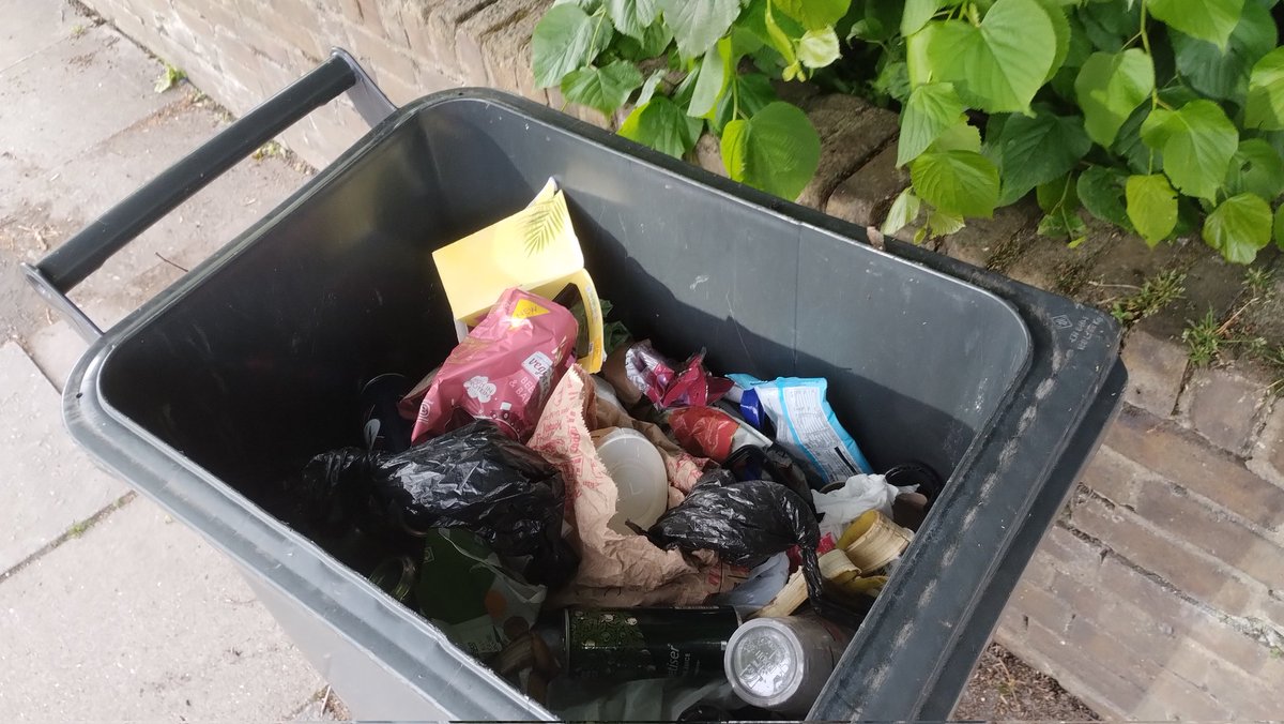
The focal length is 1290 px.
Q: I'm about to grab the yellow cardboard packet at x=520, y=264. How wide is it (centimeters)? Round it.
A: About 12 centimetres.
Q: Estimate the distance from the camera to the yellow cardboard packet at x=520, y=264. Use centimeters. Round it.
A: About 99 centimetres.
